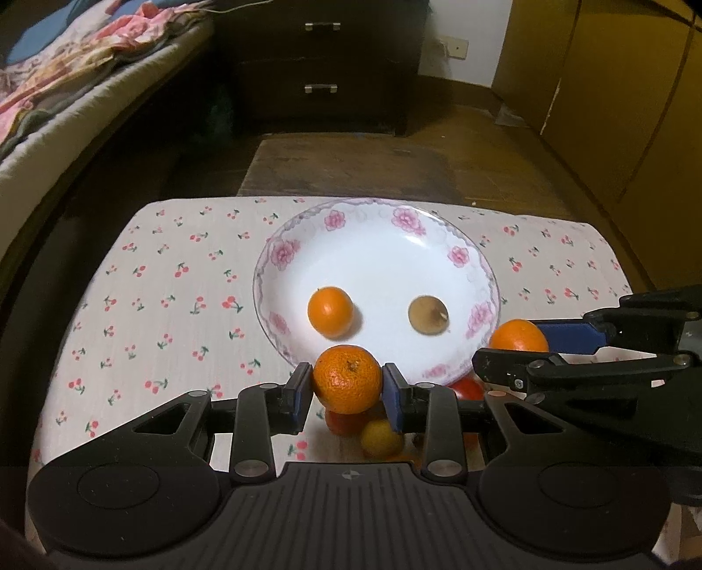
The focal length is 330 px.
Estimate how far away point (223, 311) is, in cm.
25.2
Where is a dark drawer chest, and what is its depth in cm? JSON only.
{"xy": [323, 58], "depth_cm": 73.1}
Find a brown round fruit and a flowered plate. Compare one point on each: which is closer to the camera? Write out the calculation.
Brown round fruit: at (428, 315), depth ~ 22.9 cm
Flowered plate: at (439, 244), depth ~ 28.5 cm
Compare the depths: 22.9 < 28.5
Answer: brown round fruit
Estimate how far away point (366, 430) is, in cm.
19.0
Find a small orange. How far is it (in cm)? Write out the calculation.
Location: (331, 311)
Edges: (313, 293), (349, 330)
Span in the image = sqrt((349 - 313)**2 + (330 - 293)**2) = 52 px
True span ~ 3.6 cm
Distance from the camera = focal length * true span / span in the image = 330 * 3.6 / 52 = 22.8 cm
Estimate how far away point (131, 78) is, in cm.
31.8
